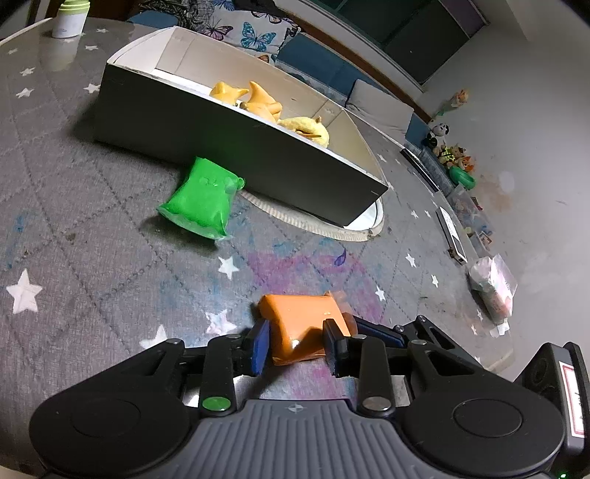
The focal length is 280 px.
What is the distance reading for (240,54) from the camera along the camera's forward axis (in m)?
0.273

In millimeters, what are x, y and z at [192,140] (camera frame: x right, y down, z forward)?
(-82, -92, 188)

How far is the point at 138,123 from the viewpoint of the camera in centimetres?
16.4

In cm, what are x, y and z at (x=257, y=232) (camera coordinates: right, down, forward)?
(-3.3, -2.2, 22.0)

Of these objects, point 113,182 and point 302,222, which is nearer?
point 113,182

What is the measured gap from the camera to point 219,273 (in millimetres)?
181

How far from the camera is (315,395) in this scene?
0.169 m

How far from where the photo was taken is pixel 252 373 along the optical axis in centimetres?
10.0

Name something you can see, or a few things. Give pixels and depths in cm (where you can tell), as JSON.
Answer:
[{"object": "box", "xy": [221, 147], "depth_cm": 19.7}, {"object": "grey star-patterned tablecloth", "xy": [74, 228], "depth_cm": 13.0}, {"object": "table", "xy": [92, 240], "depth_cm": 13.5}, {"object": "green lid", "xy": [75, 4]}, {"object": "clear plastic bag", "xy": [494, 290]}]

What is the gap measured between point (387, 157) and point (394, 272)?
398 mm

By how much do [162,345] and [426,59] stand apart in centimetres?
346.3

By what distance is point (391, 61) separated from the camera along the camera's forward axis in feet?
7.021

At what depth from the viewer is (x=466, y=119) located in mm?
2036

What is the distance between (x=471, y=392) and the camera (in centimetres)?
5.8

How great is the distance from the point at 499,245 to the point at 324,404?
2.347 metres

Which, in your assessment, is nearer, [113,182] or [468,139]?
[113,182]

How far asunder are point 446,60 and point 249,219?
3502mm

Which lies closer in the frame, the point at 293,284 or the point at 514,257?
the point at 293,284
